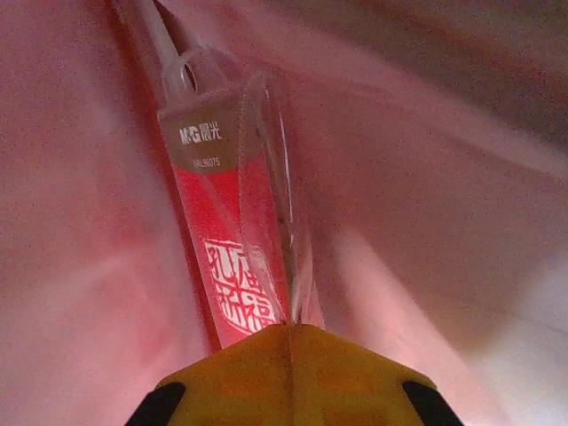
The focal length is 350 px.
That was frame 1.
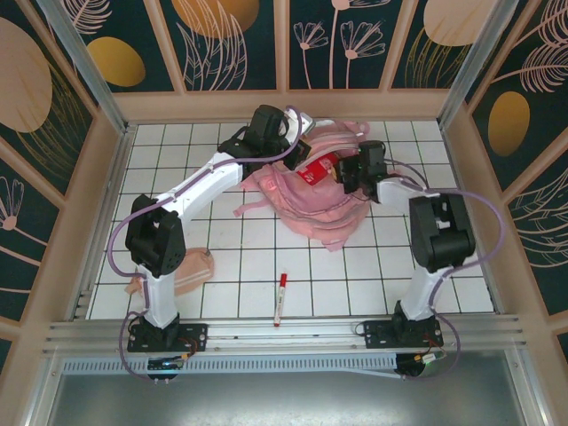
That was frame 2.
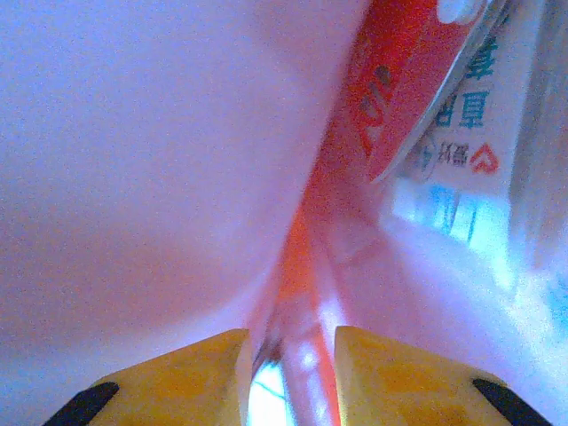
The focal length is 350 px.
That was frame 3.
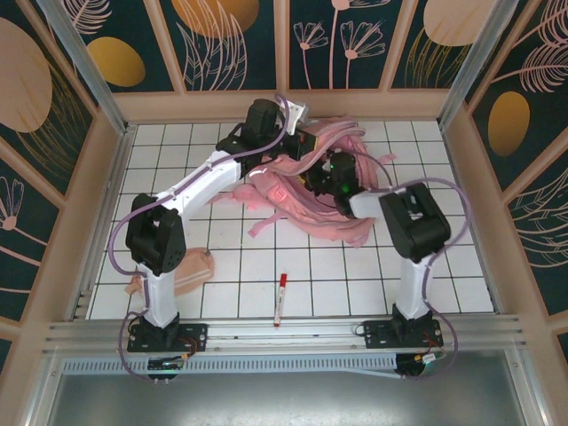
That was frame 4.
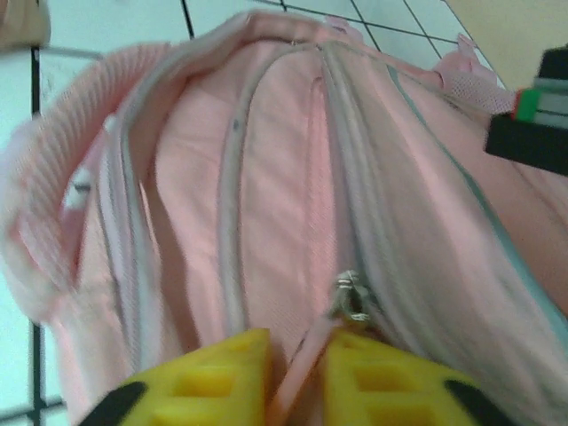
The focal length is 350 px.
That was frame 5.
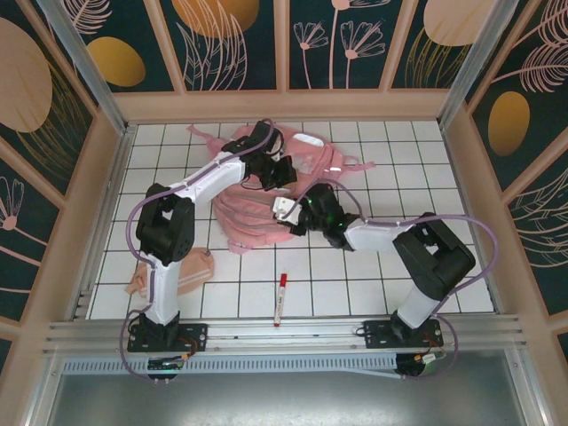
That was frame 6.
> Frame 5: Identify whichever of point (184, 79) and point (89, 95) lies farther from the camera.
Point (184, 79).
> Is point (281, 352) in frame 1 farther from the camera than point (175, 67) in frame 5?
No.
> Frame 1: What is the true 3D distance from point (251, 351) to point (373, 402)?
Roughly 28mm.
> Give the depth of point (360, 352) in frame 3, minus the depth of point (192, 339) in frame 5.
-30mm.
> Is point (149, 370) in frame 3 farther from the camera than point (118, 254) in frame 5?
No.
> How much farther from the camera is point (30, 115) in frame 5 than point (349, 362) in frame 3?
117mm.
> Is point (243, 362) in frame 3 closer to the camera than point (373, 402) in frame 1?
No.
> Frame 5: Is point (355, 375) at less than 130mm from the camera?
Yes.
